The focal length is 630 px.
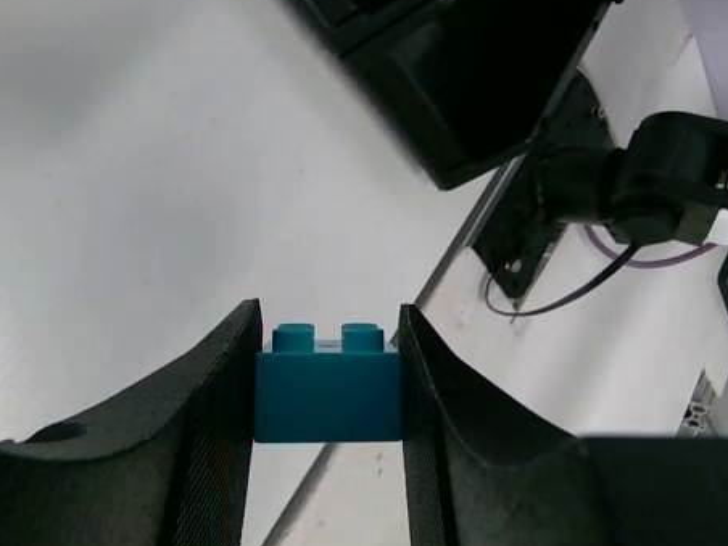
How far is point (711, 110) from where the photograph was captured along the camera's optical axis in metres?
0.738

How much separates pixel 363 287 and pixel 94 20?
223mm

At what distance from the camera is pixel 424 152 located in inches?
15.58

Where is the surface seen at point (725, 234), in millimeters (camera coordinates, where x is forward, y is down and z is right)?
(409, -25, 235)

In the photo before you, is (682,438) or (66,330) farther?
(66,330)

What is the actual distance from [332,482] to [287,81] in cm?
25.5

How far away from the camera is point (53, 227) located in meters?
0.284

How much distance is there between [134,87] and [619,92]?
465 millimetres

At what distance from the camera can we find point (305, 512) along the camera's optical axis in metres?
0.407

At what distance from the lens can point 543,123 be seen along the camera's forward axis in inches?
15.73

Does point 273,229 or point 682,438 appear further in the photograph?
point 273,229

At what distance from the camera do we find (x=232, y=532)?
0.112 metres

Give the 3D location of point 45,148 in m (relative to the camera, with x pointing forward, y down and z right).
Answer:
(0.277, -0.056, -0.143)

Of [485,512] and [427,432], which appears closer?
[485,512]

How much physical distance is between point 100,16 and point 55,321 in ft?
0.469

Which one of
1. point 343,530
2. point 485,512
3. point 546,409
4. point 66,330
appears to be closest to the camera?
point 485,512

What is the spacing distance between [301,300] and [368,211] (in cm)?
7.4

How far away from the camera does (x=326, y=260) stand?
393 mm

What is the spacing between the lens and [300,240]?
1.239ft

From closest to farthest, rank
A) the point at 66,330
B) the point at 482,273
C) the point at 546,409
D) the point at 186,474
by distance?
the point at 186,474, the point at 66,330, the point at 482,273, the point at 546,409

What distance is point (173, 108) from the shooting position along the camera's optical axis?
0.313 m

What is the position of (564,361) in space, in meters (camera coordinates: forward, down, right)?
(0.609, 0.084, 0.191)

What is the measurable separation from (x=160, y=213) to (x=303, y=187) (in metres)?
0.090
